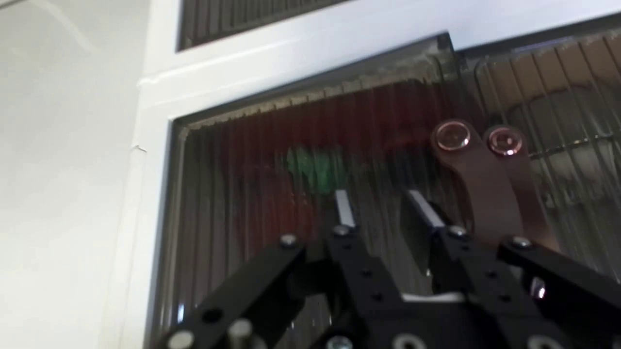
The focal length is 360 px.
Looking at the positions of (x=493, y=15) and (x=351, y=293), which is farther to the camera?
(x=493, y=15)

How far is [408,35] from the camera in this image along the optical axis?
238 millimetres

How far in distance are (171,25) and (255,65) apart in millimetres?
101

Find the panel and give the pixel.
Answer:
(271, 193)

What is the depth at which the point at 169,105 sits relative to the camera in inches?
11.26

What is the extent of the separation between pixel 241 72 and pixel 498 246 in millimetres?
222

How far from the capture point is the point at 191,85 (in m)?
0.289

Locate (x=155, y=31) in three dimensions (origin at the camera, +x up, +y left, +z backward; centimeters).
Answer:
(12.9, 13.9, -32.1)

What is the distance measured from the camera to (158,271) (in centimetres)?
23.3

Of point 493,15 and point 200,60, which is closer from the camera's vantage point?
point 493,15

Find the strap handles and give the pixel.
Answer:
[490,191]

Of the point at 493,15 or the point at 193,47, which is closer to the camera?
the point at 493,15

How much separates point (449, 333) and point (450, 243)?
45 millimetres

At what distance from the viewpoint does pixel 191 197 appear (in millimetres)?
256

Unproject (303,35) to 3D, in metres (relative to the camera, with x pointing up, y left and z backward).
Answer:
(0.106, 0.005, -0.271)

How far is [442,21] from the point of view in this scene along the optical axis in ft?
0.761

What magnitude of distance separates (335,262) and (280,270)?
1.7cm

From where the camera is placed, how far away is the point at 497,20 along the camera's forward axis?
0.722 ft

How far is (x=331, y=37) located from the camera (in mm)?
262
